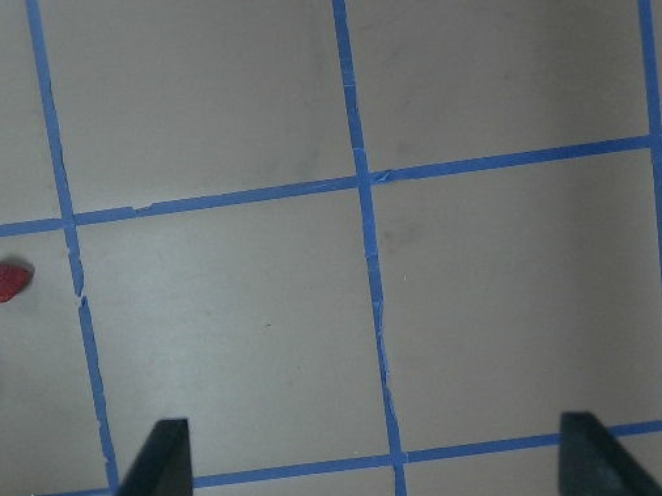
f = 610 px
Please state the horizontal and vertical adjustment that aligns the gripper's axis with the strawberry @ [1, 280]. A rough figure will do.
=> It's 27 cm left and 3 cm down in the gripper's frame.
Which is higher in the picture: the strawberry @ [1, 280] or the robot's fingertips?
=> The strawberry @ [1, 280] is higher in the picture.
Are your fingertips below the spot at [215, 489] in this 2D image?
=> No.
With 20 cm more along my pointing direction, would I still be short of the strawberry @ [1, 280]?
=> Yes
